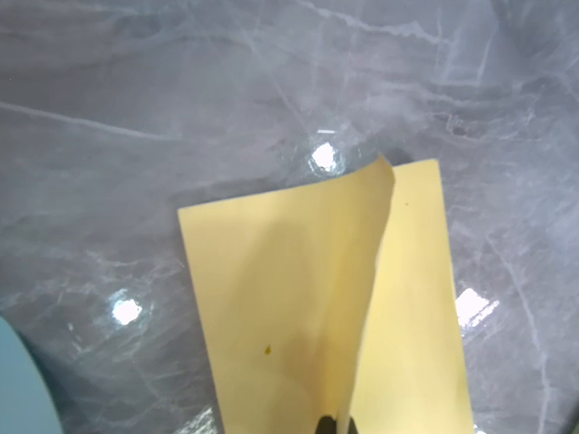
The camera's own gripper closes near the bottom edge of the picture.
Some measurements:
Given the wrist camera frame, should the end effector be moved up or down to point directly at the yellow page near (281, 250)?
up
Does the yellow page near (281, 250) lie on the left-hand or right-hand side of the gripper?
left
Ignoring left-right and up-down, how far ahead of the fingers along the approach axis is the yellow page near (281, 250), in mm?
30 mm
